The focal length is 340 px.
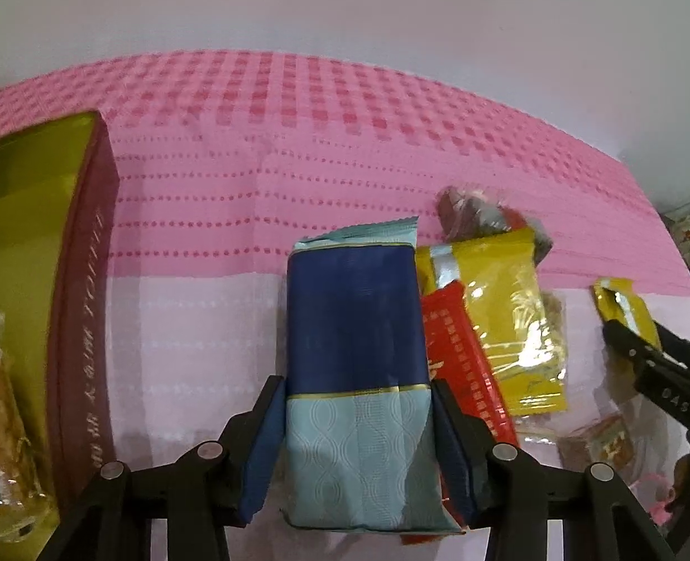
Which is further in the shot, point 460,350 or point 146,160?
point 146,160

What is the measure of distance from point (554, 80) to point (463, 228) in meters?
0.382

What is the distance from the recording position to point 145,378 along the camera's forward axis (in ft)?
0.410

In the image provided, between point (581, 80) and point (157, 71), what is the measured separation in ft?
1.794

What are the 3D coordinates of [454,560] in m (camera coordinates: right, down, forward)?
(0.048, 0.124, 0.109)

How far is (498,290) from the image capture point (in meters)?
0.157

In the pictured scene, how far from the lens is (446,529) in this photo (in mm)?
82

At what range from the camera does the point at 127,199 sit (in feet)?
0.563

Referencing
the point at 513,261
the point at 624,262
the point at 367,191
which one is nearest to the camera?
the point at 513,261

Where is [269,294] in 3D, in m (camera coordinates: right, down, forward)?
(-0.036, 0.006, 0.161)

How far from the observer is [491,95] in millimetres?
384

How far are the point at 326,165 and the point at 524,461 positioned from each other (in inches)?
8.03

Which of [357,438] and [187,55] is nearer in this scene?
[357,438]

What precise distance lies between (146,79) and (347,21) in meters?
0.216

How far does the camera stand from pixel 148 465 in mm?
107

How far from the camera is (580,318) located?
0.206 meters

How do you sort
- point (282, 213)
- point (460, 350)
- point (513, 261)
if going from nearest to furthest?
point (460, 350) → point (513, 261) → point (282, 213)

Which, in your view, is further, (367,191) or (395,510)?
(367,191)

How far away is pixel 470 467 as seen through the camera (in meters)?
0.069

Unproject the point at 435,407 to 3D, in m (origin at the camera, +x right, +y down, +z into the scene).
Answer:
(0.029, 0.040, 0.102)

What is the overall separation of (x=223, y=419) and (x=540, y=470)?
0.379 ft

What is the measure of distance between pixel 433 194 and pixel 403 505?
7.85 inches

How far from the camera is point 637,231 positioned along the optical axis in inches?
12.84
